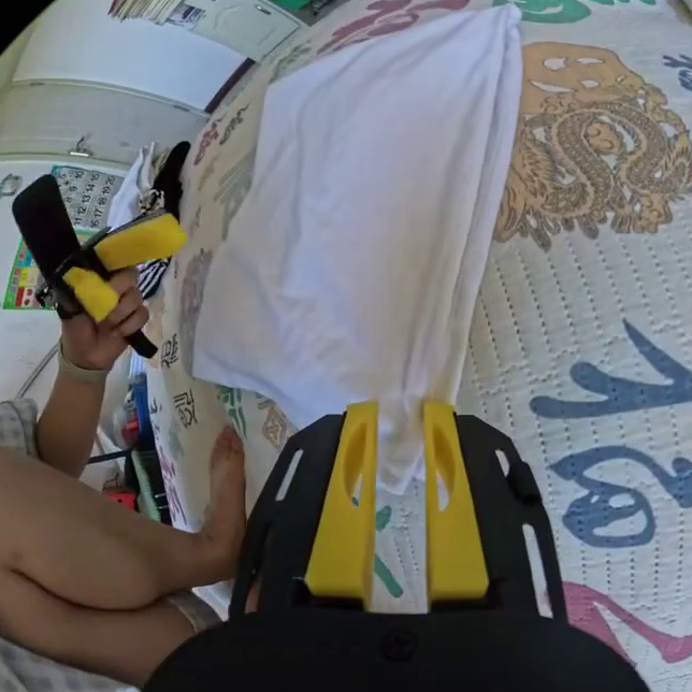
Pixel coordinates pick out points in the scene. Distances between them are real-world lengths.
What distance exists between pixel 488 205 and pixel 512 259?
3.8 cm

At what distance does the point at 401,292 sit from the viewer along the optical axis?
7.43 inches

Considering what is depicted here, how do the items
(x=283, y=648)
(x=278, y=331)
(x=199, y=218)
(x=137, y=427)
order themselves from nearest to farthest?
1. (x=283, y=648)
2. (x=278, y=331)
3. (x=199, y=218)
4. (x=137, y=427)

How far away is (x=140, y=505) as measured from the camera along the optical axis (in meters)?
0.958

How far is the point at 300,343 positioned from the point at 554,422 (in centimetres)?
18.9

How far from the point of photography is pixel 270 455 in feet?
0.914

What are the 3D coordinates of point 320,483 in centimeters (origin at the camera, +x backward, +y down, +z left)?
(-7.8, 3.7, 0.8)

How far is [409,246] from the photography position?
18.9 centimetres

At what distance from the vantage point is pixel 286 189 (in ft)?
0.956

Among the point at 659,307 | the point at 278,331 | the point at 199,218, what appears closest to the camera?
the point at 659,307

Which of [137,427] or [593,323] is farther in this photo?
[137,427]

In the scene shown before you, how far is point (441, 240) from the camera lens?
0.174m

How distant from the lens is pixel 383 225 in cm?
20.5

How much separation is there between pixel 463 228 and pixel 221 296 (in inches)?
11.16

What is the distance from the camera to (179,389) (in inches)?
19.31

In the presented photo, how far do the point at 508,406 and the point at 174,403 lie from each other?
55.6 cm

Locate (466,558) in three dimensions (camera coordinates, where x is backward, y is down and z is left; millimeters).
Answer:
(-52, 46, -26)

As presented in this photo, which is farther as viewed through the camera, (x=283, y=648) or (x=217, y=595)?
(x=217, y=595)

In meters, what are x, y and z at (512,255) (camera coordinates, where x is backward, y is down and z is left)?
(-0.145, -0.052, -0.086)

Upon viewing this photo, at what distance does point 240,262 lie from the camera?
331mm

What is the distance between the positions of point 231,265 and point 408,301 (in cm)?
24.4

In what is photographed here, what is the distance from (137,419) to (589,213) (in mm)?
1541

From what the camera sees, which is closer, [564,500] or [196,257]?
[564,500]
